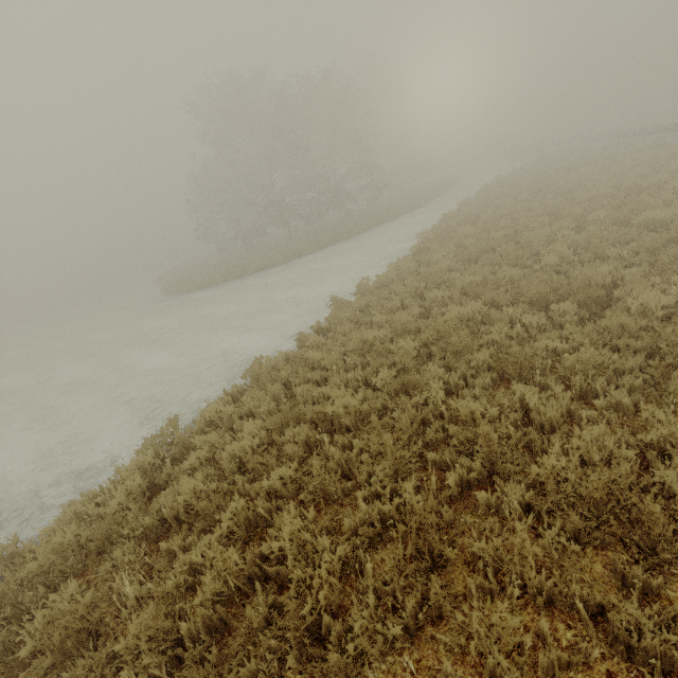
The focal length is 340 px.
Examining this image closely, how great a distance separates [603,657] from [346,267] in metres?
17.9

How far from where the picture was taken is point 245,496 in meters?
5.08

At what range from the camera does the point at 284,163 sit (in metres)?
34.8

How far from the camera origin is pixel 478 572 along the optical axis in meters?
3.25

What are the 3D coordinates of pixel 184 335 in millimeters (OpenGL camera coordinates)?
(-7446, 179, -16375)

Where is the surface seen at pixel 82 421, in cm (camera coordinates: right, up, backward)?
(-801, -256, -1057)

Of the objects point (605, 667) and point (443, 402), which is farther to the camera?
point (443, 402)

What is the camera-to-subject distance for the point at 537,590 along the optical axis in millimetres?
2889

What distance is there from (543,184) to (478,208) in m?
4.81

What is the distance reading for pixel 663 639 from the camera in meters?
2.35

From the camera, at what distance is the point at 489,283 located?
352 inches

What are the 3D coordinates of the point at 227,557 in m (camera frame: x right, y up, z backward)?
(-1.17, -2.29, -3.54)

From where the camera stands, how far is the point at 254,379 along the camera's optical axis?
7598 millimetres

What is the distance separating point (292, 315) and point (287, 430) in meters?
8.83

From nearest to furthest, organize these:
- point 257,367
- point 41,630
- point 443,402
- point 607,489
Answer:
point 607,489
point 41,630
point 443,402
point 257,367

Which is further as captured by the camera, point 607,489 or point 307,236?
point 307,236

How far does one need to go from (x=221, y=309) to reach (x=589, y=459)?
59.0 feet

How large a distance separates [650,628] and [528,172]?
108 ft

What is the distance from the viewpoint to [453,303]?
856cm

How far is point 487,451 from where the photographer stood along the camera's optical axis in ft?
13.5

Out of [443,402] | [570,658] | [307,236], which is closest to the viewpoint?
[570,658]

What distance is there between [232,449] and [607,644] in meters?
4.85

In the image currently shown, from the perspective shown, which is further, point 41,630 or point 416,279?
point 416,279
